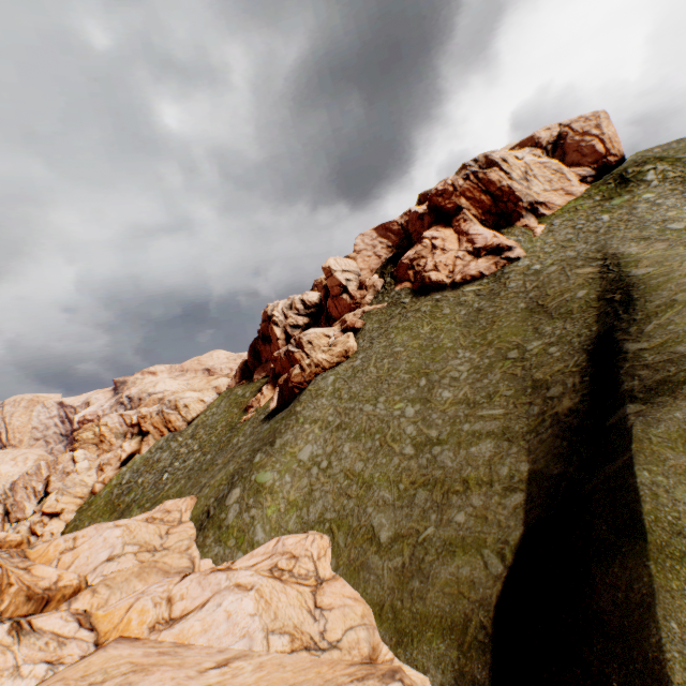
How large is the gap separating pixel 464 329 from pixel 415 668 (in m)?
24.9

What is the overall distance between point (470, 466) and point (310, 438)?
13.7 m

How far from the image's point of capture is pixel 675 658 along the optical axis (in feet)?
22.2

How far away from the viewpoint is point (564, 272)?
97.6ft

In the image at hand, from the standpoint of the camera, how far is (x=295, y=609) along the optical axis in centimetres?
1470

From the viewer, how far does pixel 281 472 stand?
86.7 ft

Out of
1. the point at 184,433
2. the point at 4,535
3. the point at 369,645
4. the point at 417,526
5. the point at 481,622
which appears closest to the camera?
the point at 481,622

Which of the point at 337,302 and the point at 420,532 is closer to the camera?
the point at 420,532

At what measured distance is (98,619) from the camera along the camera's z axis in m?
14.8

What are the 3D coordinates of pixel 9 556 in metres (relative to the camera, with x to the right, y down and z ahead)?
(-17.28, 11.07, 17.75)

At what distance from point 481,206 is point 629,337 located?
1286 inches

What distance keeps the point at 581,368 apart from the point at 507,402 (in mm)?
4512

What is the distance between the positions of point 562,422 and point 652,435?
604 centimetres

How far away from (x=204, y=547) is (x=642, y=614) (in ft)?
79.1

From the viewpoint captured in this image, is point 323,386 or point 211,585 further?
point 323,386

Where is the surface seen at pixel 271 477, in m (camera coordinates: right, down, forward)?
(-5.47, 10.33, 26.34)

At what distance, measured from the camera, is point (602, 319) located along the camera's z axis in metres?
20.6

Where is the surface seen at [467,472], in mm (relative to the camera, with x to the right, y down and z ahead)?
(6803, 7037, 18688)

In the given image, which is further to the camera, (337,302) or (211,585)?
(337,302)

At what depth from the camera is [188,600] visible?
1526 centimetres

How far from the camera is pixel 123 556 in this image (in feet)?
73.7

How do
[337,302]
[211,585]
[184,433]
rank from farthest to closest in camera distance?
[184,433] > [337,302] > [211,585]

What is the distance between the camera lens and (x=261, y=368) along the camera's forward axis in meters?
59.4
